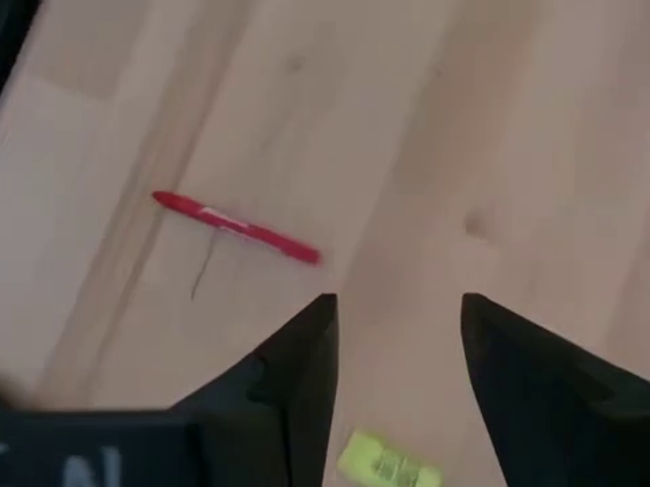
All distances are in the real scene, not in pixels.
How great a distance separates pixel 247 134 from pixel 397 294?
0.363 ft

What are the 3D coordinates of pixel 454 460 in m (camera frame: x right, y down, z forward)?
(0.067, 0.112, 0.222)

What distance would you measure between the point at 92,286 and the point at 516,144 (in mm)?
226

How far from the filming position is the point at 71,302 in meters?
0.218

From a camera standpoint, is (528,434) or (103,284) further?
(103,284)

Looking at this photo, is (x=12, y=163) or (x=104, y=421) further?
(x=12, y=163)

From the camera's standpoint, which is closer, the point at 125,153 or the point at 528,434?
the point at 528,434

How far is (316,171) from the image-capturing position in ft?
0.730

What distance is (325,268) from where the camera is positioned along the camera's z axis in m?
0.222

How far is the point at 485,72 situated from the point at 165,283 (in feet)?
0.645

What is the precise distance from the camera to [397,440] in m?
0.221

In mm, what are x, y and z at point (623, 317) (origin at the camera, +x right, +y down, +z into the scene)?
(163, 40, 226)

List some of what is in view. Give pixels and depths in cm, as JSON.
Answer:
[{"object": "thin red pen", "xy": [236, 226], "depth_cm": 21.8}]

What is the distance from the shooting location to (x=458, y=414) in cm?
22.2

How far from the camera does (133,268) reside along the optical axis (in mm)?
219

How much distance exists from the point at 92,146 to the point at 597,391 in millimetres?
231

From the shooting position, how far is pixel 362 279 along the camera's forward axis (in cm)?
22.2

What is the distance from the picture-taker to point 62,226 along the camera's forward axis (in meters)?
0.219
